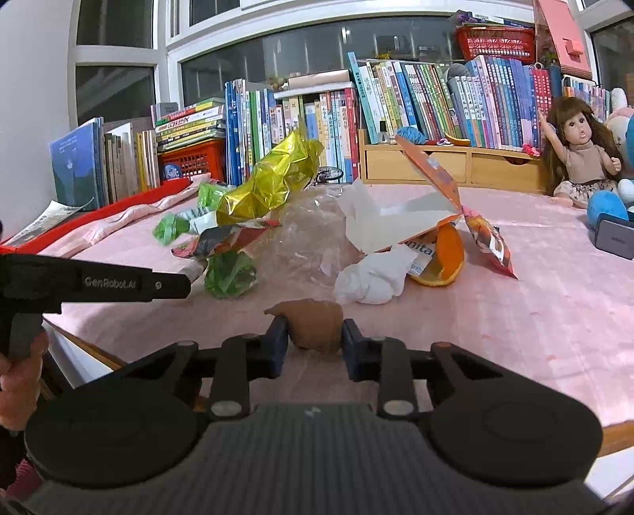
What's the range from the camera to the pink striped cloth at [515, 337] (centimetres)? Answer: Around 15.3 cm.
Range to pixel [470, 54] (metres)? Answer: The camera is 0.530 m from pixel [470, 54].
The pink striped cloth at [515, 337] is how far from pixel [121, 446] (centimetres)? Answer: Estimated: 20.3 cm.
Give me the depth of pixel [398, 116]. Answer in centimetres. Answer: About 64.7 cm from the camera.
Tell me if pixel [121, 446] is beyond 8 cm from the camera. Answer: No.
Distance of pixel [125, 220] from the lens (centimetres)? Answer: Looks like 49.2 cm.
